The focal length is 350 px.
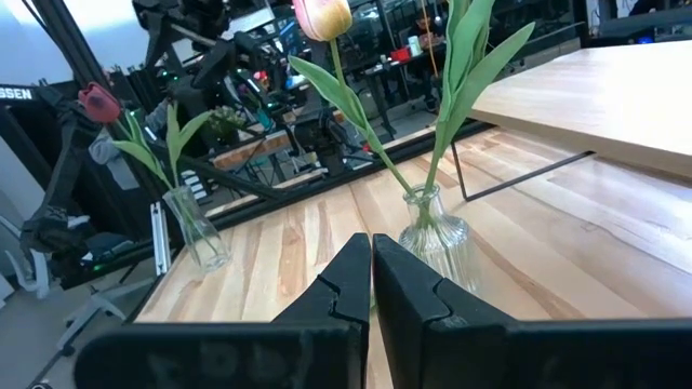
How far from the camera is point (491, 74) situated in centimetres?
23.4

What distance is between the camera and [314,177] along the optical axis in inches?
30.51

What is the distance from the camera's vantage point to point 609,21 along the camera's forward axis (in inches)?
121.11

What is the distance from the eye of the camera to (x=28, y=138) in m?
3.406

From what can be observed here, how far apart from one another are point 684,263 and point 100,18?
13.906 feet

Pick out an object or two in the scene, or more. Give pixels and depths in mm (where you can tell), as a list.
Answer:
- ribbed glass vase (434, 233)
- dark maroon tulip (100, 103): 403 mm
- small vase (200, 238): 568 mm

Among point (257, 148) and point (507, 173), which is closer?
point (507, 173)

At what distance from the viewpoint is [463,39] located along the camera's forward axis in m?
0.220

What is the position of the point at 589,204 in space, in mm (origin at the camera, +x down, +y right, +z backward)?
(15, 279, -394)

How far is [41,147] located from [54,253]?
12.097ft

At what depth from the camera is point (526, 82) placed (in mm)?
395

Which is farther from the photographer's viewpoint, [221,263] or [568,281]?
[221,263]

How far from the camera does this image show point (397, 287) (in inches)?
2.85

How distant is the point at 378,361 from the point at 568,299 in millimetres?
167

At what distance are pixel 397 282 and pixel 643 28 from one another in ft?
12.087

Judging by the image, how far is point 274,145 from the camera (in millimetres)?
1693

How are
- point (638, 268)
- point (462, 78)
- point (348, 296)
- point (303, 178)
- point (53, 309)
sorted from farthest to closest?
point (53, 309), point (303, 178), point (638, 268), point (462, 78), point (348, 296)

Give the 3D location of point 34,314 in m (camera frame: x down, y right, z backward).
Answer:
(1.024, -2.565, -2.867)
